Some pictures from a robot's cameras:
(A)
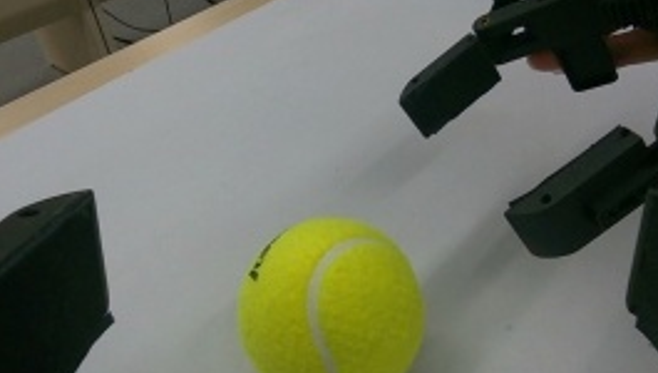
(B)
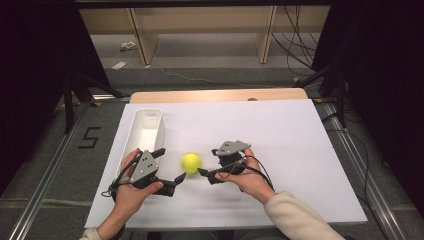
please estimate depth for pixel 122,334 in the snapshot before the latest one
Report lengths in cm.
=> roughly 24.3 centimeters
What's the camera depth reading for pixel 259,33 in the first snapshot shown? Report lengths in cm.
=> roughly 49.0 centimeters
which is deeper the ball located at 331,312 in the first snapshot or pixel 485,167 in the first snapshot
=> pixel 485,167 in the first snapshot
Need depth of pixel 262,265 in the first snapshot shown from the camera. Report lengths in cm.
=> roughly 18.7 centimeters
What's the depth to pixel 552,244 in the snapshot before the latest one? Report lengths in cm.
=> roughly 15.1 centimeters
